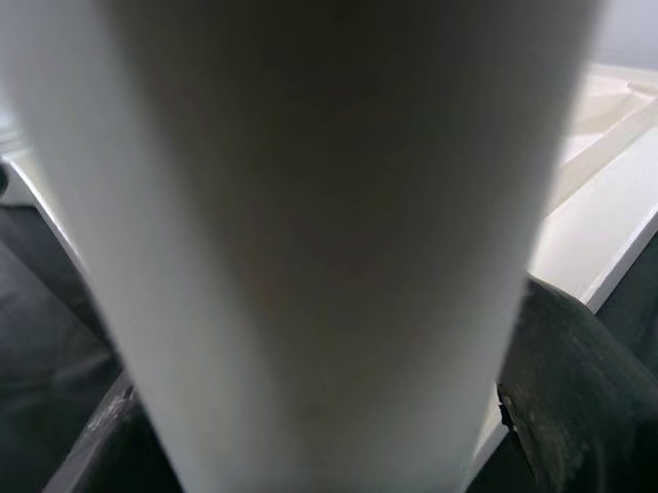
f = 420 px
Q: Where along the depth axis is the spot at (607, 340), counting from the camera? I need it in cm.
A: 6.3 cm
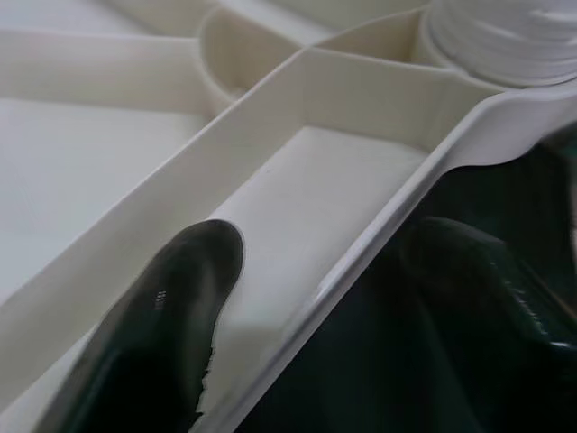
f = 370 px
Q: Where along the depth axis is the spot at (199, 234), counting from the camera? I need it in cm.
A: 8.4 cm
